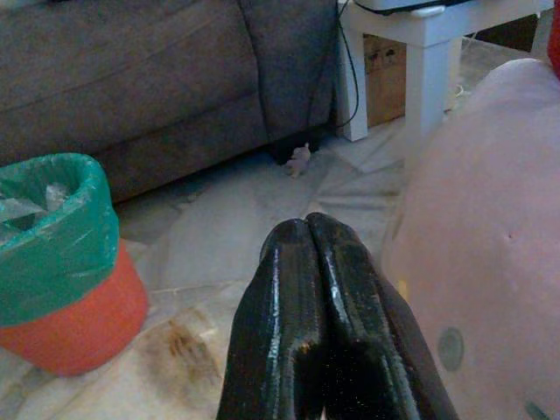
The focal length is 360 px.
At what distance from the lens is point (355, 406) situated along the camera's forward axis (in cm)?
5.8

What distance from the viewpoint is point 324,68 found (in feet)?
2.803

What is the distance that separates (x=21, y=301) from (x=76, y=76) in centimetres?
39.8

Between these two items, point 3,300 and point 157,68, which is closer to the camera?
point 3,300

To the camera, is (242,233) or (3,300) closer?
(3,300)

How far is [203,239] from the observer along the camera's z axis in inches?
31.59

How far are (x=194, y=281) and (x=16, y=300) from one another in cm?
31.9

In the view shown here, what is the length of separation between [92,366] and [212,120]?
53.8 centimetres

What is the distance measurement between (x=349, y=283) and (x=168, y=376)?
605 millimetres

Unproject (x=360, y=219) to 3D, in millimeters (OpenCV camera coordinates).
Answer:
(164, 22, 765)

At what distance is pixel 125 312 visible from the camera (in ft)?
1.970

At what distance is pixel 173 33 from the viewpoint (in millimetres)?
661

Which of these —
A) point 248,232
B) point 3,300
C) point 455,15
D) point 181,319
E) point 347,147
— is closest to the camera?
point 3,300

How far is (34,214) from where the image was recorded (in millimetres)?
513

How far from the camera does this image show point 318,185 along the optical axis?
2.882 ft

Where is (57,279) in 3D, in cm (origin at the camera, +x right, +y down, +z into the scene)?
(-29.5, 9.2, 46.0)

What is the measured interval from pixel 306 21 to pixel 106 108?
45.9 cm

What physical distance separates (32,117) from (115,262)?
319 mm

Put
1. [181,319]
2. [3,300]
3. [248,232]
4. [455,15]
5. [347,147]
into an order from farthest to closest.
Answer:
[347,147]
[248,232]
[181,319]
[455,15]
[3,300]

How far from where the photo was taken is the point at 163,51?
2.179 feet

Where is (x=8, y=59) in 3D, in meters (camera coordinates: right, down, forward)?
(-0.469, -0.255, 0.602)

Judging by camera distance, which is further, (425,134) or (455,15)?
(425,134)

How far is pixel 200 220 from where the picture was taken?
85.3 cm
